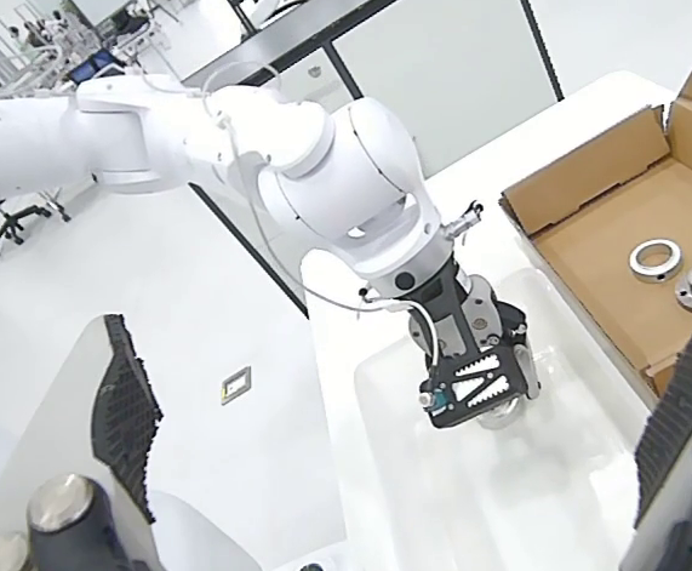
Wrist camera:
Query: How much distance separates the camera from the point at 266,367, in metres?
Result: 1.90
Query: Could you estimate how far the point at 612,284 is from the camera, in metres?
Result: 0.56
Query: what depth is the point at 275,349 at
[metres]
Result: 1.94
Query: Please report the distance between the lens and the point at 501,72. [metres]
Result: 1.09
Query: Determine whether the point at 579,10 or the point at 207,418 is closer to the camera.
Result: point at 207,418
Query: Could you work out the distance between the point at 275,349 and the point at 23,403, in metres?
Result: 1.40
